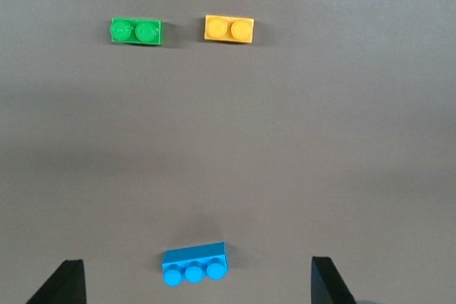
Input: If the box drawn around the green brick at column 135, row 31 is expanded until it covers the yellow block at column 229, row 29 too, which vertical edge of the box stays where it was, the right or left one? Return JSON.
Output: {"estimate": "left"}
Input: Which word wrongly describes where the green brick at column 135, row 31 is relative to the yellow block at column 229, row 29, left or right? Return JSON.
Output: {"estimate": "right"}
